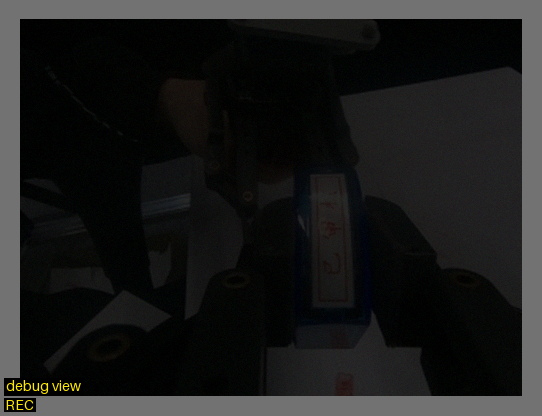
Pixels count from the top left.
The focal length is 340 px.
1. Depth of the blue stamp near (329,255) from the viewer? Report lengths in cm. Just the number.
8.5
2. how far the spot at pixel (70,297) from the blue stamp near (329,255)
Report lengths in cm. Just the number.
33.6
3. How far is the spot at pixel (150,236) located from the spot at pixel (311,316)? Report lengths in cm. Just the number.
128.5
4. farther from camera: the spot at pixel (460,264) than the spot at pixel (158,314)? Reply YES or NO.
NO.
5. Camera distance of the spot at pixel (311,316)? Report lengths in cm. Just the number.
8.3
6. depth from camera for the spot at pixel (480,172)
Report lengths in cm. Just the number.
34.7
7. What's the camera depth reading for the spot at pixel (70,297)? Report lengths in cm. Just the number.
34.1
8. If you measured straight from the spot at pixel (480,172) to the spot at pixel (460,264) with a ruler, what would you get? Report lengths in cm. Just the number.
13.2
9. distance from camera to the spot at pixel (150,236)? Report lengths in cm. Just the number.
128.6
